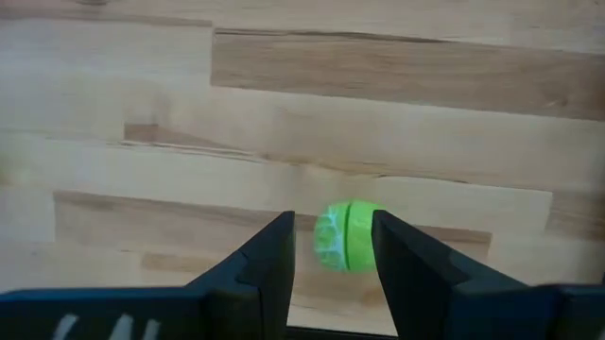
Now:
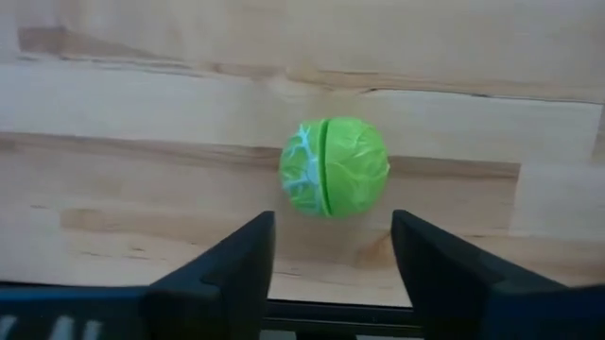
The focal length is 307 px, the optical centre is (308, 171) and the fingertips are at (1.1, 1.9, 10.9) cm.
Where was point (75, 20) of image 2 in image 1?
[165, 119]
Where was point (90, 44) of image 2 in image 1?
[174, 136]
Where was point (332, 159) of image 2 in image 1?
[352, 236]
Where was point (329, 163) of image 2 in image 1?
[350, 239]
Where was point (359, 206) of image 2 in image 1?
[369, 267]
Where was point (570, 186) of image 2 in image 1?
[530, 251]
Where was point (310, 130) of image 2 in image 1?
[337, 214]
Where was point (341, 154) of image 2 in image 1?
[358, 233]
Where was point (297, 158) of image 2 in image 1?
[327, 233]
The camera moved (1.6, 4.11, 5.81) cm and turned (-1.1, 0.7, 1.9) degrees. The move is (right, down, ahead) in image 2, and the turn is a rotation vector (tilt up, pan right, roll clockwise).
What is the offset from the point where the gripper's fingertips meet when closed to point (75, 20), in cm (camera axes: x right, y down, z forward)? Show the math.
In image 1: (165, 119)
Lens distortion: small
Without the rotation = (165, 119) rotated by (1.1, -0.7, -1.9) degrees = (158, 117)
Shift in y = 117 - 20 = 97 px
Pixels from centre = 117 - 171 = -54 px
Depth = (focal length · move down - pixels from centre · move ahead) / shift = (307 · 4.11 - (-54) · 5.81) / 97 = (1261.77 - (-313.74)) / 97 = 1575.51 / 97 = 16.2 cm
Right of the camera ≈ -12.5 cm
Down from the camera ≈ -8.1 cm
From the fingertips = (right, down, depth) - fingertips = (-12.5, -8.1, 16.2) - (1.1, 1.9, 10.9) = (-13.6, -10.0, 5.3) cm
Would closing now pinch that exact spot? no
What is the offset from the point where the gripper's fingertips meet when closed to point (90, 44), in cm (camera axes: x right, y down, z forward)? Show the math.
In image 1: (174, 136)
Lens distortion: small
Without the rotation = (174, 136) rotated by (1.1, -0.7, -1.9) degrees = (168, 134)
Shift in y = 134 - 44 = 90 px
Pixels from centre = 134 - 171 = -37 px
Depth = (focal length · move down - pixels from centre · move ahead) / shift = (307 · 4.11 - (-37) · 5.81) / 90 = (1261.77 - (-214.97)) / 90 = 1476.74 / 90 = 16.4 cm
Right of the camera ≈ -11.8 cm
Down from the camera ≈ -6.9 cm
From the fingertips = (right, down, depth) - fingertips = (-11.8, -6.9, 16.4) - (1.1, 1.9, 10.9) = (-12.9, -8.8, 5.5) cm
Would closing now pinch that exact spot? no
